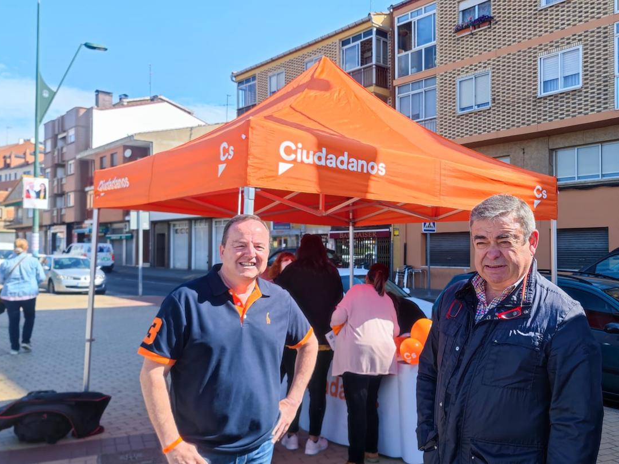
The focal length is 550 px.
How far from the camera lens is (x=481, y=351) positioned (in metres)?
2.00

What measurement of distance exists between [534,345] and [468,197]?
2871mm

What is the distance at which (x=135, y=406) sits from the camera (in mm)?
5910

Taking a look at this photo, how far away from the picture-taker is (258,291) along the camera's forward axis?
2.60m

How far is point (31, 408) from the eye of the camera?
4603 mm

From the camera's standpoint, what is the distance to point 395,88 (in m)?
24.1

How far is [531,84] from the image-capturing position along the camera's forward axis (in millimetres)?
18628

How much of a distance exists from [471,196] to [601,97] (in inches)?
584

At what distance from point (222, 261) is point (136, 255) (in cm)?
4177

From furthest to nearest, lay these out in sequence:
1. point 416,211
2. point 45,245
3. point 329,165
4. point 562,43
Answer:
1. point 45,245
2. point 562,43
3. point 416,211
4. point 329,165

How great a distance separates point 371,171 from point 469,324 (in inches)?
83.1

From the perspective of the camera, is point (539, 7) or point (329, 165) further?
point (539, 7)

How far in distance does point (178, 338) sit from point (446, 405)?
1.13 meters

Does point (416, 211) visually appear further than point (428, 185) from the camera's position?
Yes

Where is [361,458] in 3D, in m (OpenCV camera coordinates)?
(0.39, 1.70, 4.10)

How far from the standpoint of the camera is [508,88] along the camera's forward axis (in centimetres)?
1929

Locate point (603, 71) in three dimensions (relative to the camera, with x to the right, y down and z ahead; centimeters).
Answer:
(914, -498, 1684)

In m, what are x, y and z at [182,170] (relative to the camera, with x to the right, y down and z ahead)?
(-0.97, -0.47, 4.19)

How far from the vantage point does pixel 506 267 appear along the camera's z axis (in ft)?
6.76

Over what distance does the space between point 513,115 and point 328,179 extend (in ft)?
56.4

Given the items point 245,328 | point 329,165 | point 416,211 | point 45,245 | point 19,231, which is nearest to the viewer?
point 245,328

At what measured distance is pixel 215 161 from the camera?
12.4 ft

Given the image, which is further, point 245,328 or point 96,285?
point 96,285
